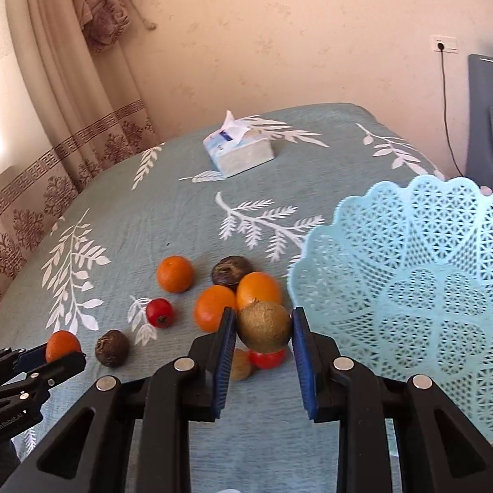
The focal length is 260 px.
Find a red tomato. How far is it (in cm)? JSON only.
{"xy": [159, 312], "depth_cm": 22.2}
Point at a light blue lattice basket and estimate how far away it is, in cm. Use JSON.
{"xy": [434, 277], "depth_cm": 18.4}
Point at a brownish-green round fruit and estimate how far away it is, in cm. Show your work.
Pixel: (263, 323)
Edge pixels: (264, 301), (264, 353)
Span in pixels = 353 - 301 = 52 px
Physical span ≈ 2.4 cm
Depth = focal length * physical span / span in pixels = 260 * 2.4 / 52 = 12.0 cm
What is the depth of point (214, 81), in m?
0.98
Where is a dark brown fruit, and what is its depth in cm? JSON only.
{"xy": [112, 348], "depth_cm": 20.7}
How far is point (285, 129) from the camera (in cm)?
49.8
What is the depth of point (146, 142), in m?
1.08
